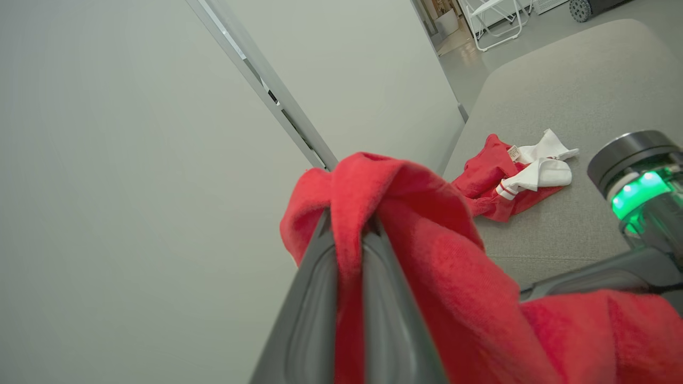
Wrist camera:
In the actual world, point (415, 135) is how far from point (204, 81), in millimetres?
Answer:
About 831 millimetres.
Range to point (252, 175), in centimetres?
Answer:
It's 61.5 centimetres away.
